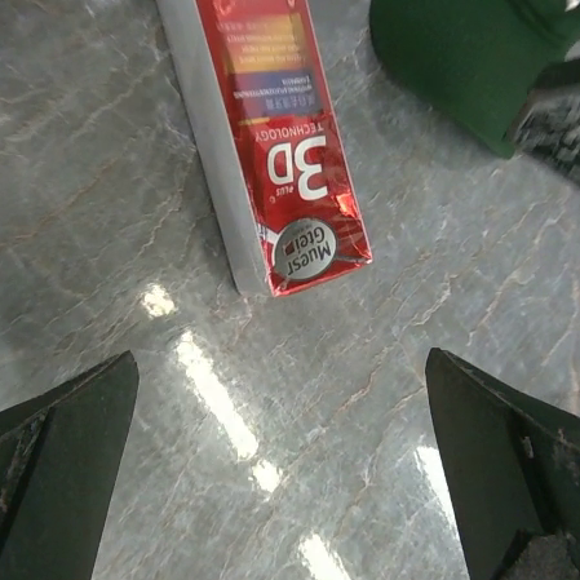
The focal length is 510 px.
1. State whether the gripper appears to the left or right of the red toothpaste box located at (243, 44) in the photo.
right
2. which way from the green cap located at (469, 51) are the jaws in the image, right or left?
left
